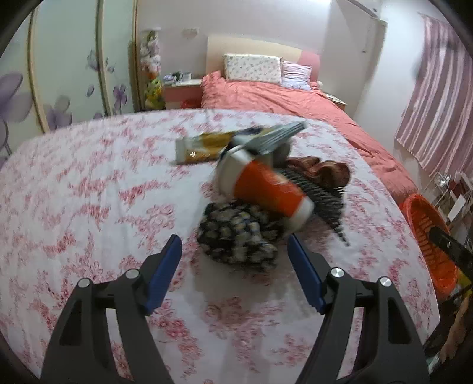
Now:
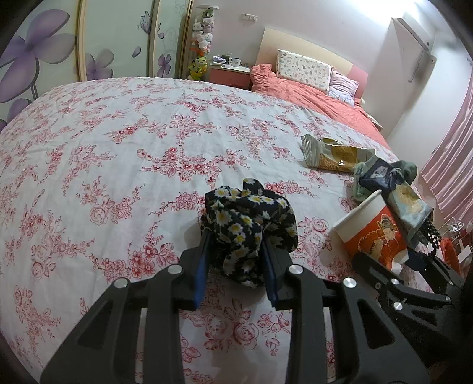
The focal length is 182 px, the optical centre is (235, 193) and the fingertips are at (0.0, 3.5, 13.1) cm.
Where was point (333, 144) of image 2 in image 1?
[206, 136]
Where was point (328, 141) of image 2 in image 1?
[206, 135]
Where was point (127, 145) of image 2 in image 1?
[63, 183]
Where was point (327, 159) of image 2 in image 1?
[196, 153]
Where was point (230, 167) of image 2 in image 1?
[113, 182]
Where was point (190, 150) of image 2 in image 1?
[94, 176]
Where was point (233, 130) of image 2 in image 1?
[126, 153]
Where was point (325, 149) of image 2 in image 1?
[195, 144]
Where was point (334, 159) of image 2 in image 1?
[206, 150]
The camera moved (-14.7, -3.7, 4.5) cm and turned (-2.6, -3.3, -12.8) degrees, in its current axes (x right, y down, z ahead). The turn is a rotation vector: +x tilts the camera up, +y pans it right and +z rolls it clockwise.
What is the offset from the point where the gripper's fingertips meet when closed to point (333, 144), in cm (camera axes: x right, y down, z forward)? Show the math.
In image 1: (206, 136)
Lens distortion: too large to triangulate
Depth ≈ 23.3 cm
Right of the camera ≈ 14.3 cm
Down from the camera ≈ -7.2 cm
From the fingertips = (right, down, depth) - fingertips = (14.3, -7.2, 23.3) - (0.0, 3.5, 13.1) = (14.3, -10.7, 10.2) cm
Between the fingers? no
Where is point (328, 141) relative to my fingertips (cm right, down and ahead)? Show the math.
In image 1: (206, 135)
Lens distortion: too large to triangulate
Depth ≈ 23.8 cm
Right of the camera ≈ 13.9 cm
Down from the camera ≈ -7.7 cm
From the fingertips = (right, down, depth) - fingertips = (13.9, -7.7, 23.8) - (0.0, 3.5, 13.1) = (13.9, -11.2, 10.7) cm
Between the fingers? no
